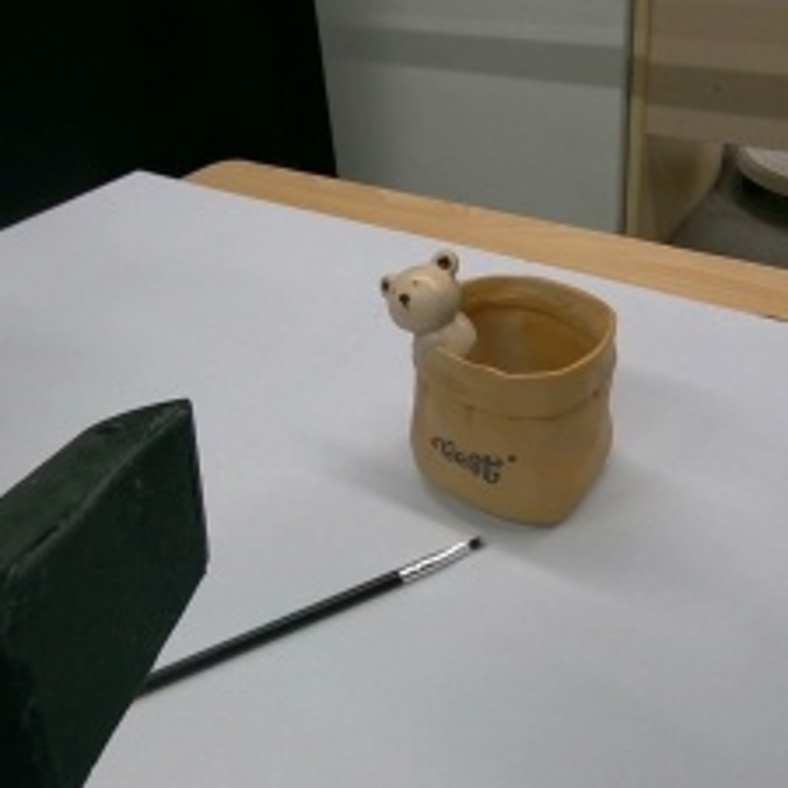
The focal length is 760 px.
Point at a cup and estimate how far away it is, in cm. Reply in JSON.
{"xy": [520, 408], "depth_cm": 26.9}
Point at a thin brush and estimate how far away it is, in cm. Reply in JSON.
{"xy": [306, 618], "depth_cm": 27.6}
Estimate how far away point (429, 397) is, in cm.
29.3
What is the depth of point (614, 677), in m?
0.251
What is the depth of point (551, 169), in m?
1.637
